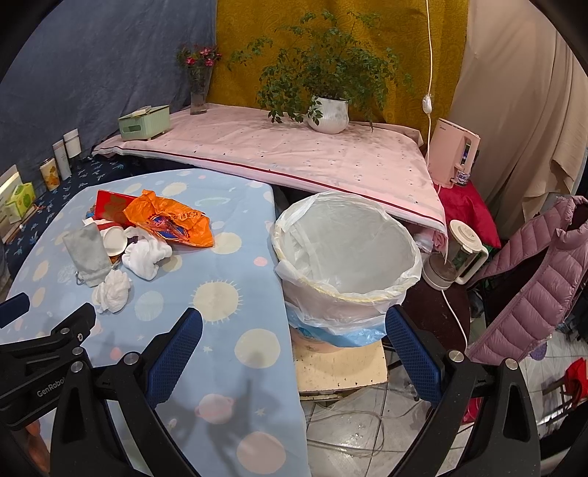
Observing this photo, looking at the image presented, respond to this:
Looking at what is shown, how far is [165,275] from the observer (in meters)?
0.295

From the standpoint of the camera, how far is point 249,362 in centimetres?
22.1

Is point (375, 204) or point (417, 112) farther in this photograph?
point (417, 112)

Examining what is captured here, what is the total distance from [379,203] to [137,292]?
0.463 m

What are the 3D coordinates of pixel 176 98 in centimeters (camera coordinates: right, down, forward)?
(-70.4, -87.7, 100.2)

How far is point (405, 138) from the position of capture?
830 millimetres

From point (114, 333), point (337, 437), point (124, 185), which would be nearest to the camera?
point (114, 333)

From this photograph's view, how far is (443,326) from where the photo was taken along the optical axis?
1.844 ft

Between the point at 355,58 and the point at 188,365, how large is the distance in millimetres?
926

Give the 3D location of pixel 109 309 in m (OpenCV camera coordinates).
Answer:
(-0.258, 0.087, 0.228)

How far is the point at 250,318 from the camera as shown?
10.29 inches

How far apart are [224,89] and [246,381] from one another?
4.553ft

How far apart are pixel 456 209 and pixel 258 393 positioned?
2.672 ft

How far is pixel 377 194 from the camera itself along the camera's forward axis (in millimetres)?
446

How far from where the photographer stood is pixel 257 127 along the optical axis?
76.5 cm

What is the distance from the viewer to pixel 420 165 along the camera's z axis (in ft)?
2.064

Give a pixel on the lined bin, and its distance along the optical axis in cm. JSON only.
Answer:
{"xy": [345, 257], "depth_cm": 52.5}

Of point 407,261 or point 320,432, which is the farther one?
point 320,432
